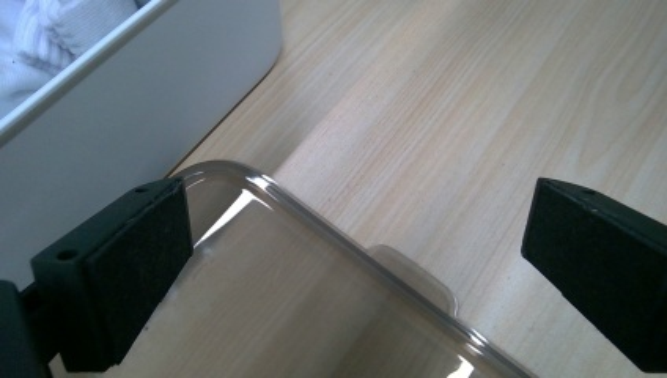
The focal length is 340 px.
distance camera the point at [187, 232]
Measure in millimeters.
The estimated depth of the point at [187, 232] from the camera is 88 millimeters.

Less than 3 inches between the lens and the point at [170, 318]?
no

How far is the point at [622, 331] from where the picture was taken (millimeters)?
The point at [622, 331] has a depth from the camera of 67 millimeters.

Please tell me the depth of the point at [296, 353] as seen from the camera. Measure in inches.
From the viewpoint of this photo, the point at [296, 353] is 5.5 inches away.

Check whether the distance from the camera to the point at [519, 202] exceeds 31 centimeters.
no

